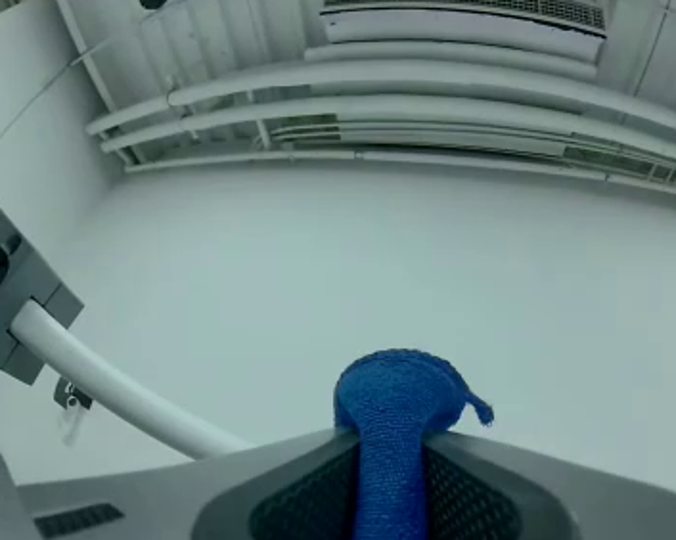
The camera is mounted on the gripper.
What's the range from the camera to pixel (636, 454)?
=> Roughly 487 mm.
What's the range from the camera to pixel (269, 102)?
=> Roughly 1520 mm.
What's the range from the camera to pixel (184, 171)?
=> Roughly 2013 mm.
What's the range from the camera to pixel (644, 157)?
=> Roughly 1012 mm.
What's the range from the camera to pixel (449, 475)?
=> Roughly 68 mm.
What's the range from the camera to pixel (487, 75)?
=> Roughly 1027 mm.
